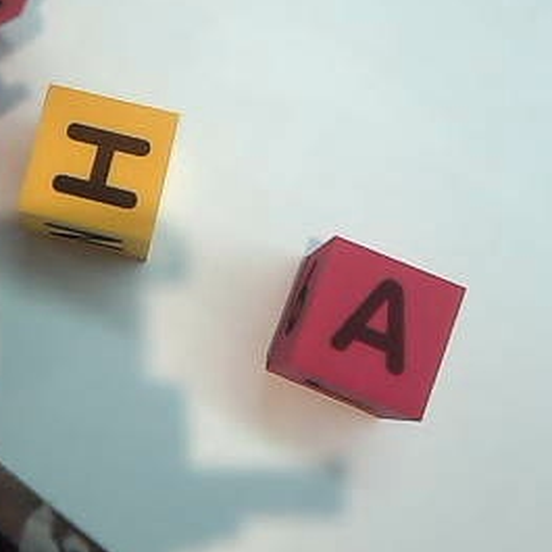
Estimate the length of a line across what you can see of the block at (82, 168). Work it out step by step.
Real size ≈ 4.9 cm
Opposite edges: (31, 156), (161, 187)
Apparent size = sqrt((161 - 31)^2 + (187 - 156)^2) = 134 px
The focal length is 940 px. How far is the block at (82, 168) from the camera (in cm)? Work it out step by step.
Distance = focal length * real size / apparent size = 940 * 4.9 / 134 = 34.4 cm
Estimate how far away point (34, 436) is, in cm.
37.3
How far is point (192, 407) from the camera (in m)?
0.38
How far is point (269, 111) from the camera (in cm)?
40.4
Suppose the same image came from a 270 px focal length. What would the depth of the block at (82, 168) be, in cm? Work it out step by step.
Distance = focal length * real size / apparent size = 270 * 4.9 / 134 = 9.9 cm
